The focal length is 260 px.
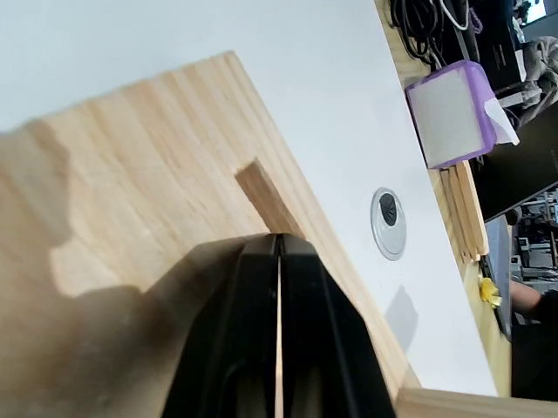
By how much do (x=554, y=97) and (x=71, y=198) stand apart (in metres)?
1.690

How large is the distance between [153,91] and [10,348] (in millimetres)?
80

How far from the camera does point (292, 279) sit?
0.070 m

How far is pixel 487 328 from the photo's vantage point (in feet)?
1.372

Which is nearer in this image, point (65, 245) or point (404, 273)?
point (65, 245)

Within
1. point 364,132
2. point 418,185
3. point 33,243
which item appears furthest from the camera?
point 418,185

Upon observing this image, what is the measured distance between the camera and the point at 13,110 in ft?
0.218

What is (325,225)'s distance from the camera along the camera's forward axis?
0.136 metres

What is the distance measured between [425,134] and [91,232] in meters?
0.340

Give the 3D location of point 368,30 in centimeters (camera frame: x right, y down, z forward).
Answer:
(7.8, -16.8, 22.9)

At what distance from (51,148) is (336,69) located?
174mm

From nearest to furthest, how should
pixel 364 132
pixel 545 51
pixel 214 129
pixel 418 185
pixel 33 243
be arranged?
pixel 33 243, pixel 214 129, pixel 364 132, pixel 418 185, pixel 545 51

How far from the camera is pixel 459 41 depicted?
0.454 metres

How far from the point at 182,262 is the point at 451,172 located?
1.250 ft

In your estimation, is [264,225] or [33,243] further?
[264,225]

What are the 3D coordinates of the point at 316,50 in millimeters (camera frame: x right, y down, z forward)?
(25, -112, 170)

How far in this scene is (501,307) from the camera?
47.6 centimetres

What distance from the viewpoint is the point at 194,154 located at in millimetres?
94

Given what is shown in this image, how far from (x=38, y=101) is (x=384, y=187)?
207 millimetres

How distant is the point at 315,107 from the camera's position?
0.525 ft

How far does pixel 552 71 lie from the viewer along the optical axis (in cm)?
107.3

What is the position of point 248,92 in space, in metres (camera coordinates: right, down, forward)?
(-0.013, -0.057, 0.115)

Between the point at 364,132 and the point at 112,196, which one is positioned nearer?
the point at 112,196
